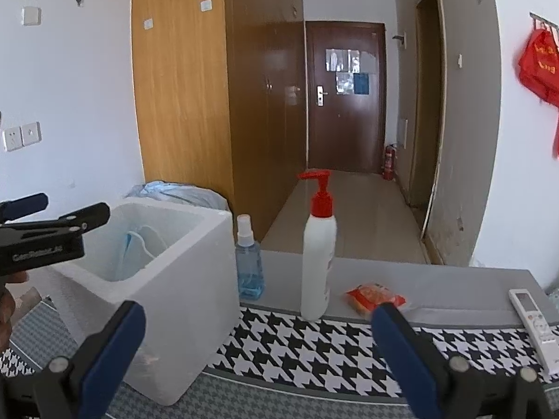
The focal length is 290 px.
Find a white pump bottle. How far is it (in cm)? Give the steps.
Position in the image: (318, 260)
Opposite edges: (302, 245), (335, 245)
Apparent size = 335 - 302 = 33 px
Actual size ≈ 3.9 cm
Depth = focal length · actual size / apparent size = 290 · 3.9 / 33 = 34.3 cm
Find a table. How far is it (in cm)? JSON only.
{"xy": [445, 284], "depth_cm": 40.9}
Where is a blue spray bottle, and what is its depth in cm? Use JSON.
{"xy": [249, 265], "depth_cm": 40.8}
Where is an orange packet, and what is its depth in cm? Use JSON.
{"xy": [374, 296], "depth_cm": 37.5}
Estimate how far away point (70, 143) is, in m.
1.072
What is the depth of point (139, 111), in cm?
145.3
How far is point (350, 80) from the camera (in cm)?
317.7
